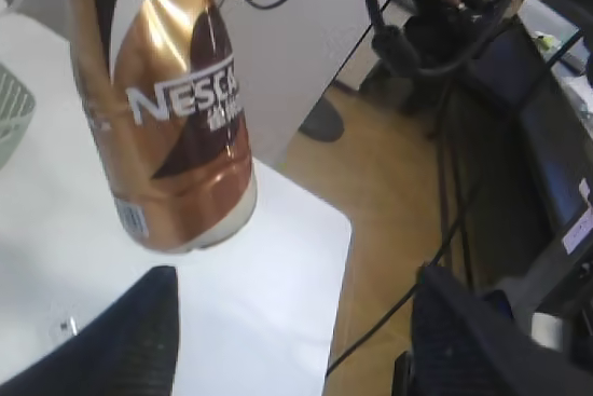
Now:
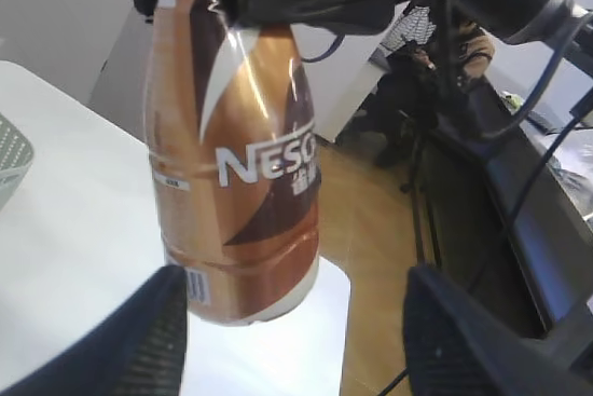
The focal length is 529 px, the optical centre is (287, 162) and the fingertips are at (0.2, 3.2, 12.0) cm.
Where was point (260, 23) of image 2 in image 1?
out of view
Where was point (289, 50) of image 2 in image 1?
out of view
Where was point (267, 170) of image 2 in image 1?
[178, 107]
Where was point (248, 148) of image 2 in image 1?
[156, 87]
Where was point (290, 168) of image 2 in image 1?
[202, 105]
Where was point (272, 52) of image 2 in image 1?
out of view
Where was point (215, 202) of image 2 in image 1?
[134, 139]
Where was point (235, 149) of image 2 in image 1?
[144, 88]
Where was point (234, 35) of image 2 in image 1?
out of view
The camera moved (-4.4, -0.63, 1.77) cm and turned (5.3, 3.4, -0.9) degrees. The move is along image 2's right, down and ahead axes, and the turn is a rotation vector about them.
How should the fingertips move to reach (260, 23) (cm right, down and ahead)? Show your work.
Same point in image 1: out of view, so can't triangulate
Depth ≈ 16.6 cm
Right of the camera = (x − centre x) × depth ÷ focal length = (260 − 287) × 16.6 ÷ 529 = -0.8 cm
Down from the camera = (y − centre y) × depth ÷ focal length = (23 − 162) × 16.6 ÷ 529 = -4.4 cm
Offset = (right, down, depth) − fingertips = (-0.8, -4.4, 16.6) − (0.2, 3.2, 12.0) = (-1.0, -7.6, 4.6) cm
Would closing now pinch that exact spot? no
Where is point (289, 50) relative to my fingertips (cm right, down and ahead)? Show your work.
Same point in image 1: out of view, so can't triangulate
Depth ≈ 17.5 cm
Right of the camera = (x − centre x) × depth ÷ focal length = (289 − 287) × 17.5 ÷ 529 = 0.1 cm
Down from the camera = (y − centre y) × depth ÷ focal length = (50 − 162) × 17.5 ÷ 529 = -3.7 cm
Offset = (right, down, depth) − fingertips = (0.1, -3.7, 17.5) − (0.2, 3.2, 12.0) = (-0.1, -6.9, 5.5) cm
Would closing now pinch that exact spot? no
